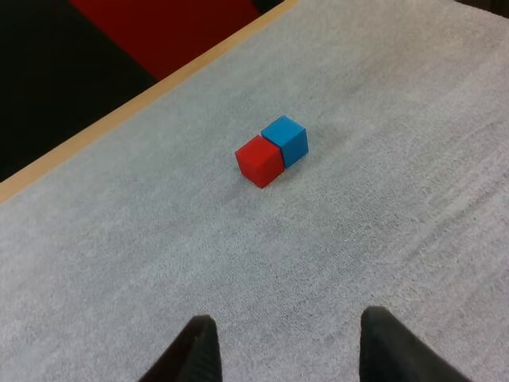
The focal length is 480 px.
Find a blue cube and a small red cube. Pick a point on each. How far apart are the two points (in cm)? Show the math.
Blue cube: at (285, 133), depth ≈ 56.2 cm
Small red cube: at (258, 158), depth ≈ 54.5 cm
Offset across the image ≈ 4.3 cm
Depth offset = 56.2 − 54.5 = 1.7 cm
Distance = √(offset across the image² + depth offset²) = √(4.3² + 1.7²) = 4.6 cm
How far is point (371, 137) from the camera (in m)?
0.589
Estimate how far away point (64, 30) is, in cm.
90.4
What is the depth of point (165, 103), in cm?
70.6
